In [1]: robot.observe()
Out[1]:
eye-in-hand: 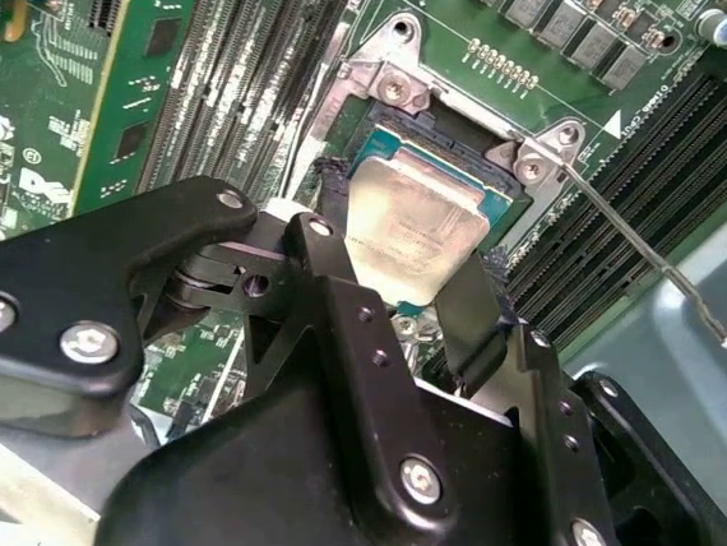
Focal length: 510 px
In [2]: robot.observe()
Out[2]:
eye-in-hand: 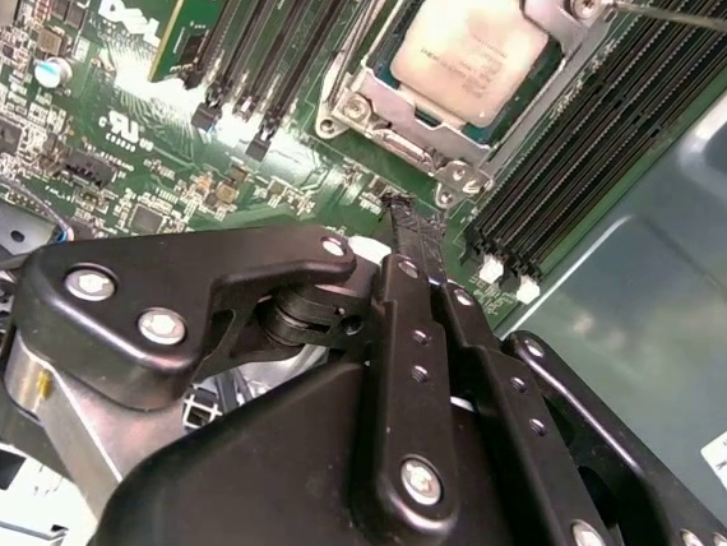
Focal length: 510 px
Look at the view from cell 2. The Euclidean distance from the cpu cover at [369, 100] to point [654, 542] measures 0.151 metres.
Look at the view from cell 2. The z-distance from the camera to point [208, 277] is 0.084 metres.
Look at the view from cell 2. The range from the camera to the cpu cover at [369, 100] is 0.179 metres.
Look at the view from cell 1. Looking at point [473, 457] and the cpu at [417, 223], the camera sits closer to point [473, 457].
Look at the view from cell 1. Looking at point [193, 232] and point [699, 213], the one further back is point [699, 213].
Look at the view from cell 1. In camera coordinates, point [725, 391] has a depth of 0.141 metres.
